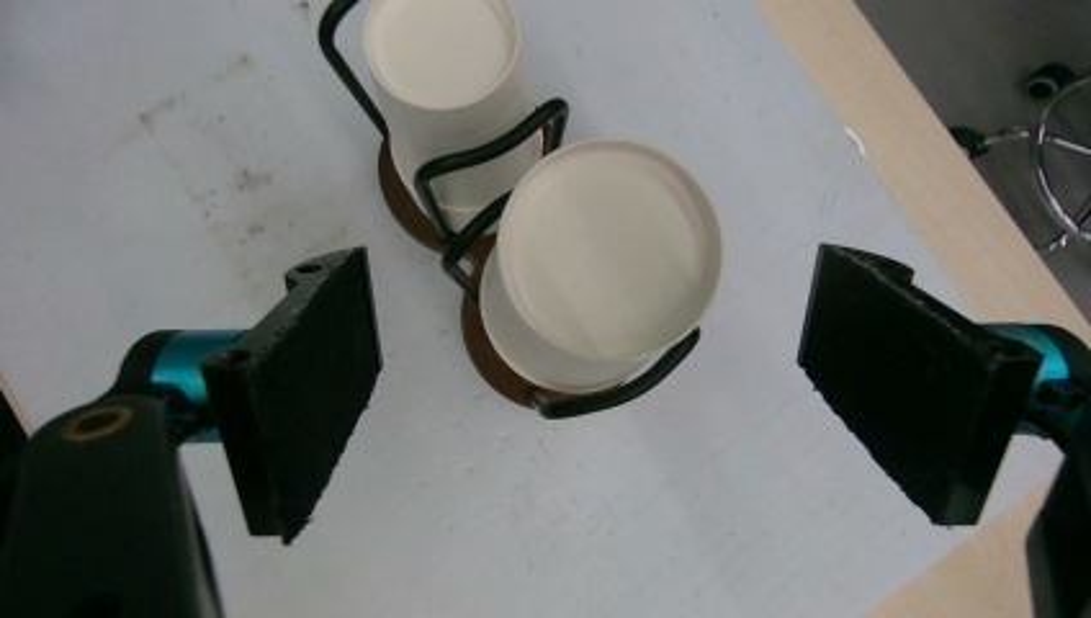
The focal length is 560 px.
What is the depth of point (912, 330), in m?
0.08
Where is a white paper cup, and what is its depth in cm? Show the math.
Pixel: (600, 276)
Opposite edges: (529, 173), (658, 352)
Size in pixels = sqrt((658 - 529)^2 + (352 - 173)^2) = 221 px
Real size: about 6.3 cm
Distance = focal length * real size / size in pixels = 560 * 6.3 / 221 = 16.0 cm
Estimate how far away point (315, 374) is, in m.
0.08
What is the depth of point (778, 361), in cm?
33.3
